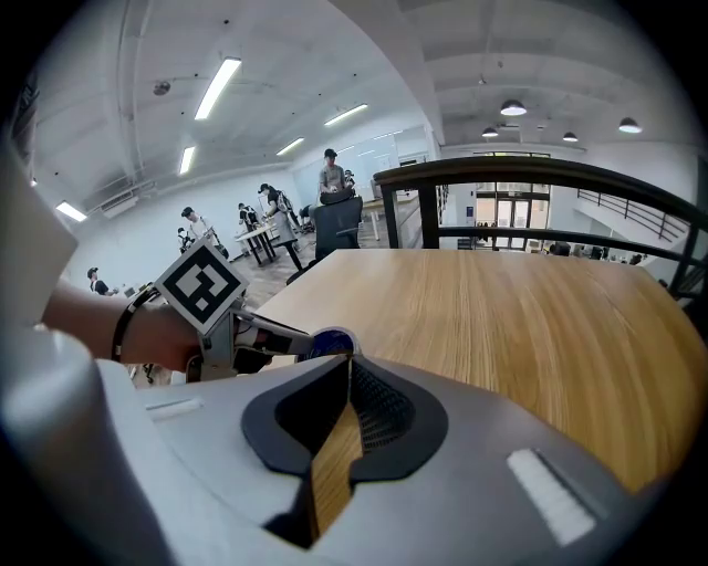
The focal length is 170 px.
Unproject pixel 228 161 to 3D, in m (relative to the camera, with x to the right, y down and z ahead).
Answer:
(-3.968, -3.671, 3.903)

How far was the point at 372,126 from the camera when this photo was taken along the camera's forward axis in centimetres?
387.8

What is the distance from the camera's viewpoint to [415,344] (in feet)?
0.768

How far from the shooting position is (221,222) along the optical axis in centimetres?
436.5

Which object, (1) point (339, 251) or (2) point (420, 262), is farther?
(1) point (339, 251)

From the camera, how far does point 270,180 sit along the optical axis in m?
5.261

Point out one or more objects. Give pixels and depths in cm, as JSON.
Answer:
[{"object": "roll", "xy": [331, 342], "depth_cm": 23.1}]

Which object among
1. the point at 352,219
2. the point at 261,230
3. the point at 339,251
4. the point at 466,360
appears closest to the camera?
the point at 466,360

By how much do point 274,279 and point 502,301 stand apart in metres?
2.919

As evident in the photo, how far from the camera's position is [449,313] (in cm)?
26.6

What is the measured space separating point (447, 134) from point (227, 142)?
8024 mm

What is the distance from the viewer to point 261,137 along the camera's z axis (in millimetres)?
4085

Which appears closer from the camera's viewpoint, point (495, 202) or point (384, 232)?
point (384, 232)

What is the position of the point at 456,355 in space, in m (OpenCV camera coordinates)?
(0.141, 0.107, 0.197)

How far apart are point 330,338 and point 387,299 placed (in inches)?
6.50

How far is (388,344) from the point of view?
0.248m

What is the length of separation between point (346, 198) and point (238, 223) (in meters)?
5.103

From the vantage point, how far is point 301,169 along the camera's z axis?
5434 mm
